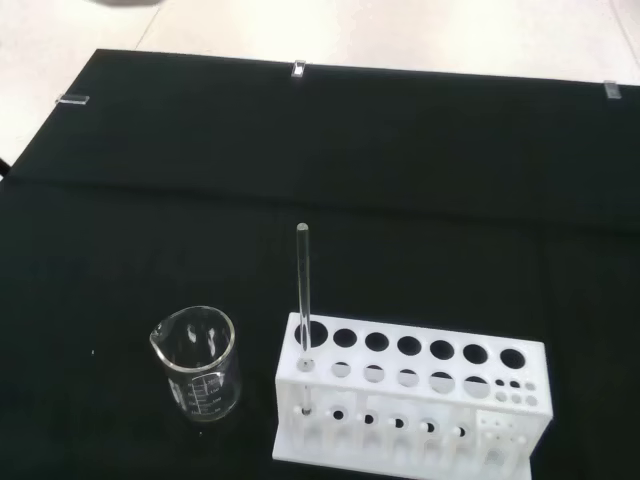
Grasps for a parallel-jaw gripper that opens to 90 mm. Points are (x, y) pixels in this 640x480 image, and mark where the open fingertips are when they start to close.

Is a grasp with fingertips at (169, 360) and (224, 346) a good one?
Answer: No

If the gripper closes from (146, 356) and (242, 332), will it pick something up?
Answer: Yes

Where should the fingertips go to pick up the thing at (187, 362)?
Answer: [[147, 372], [247, 343]]

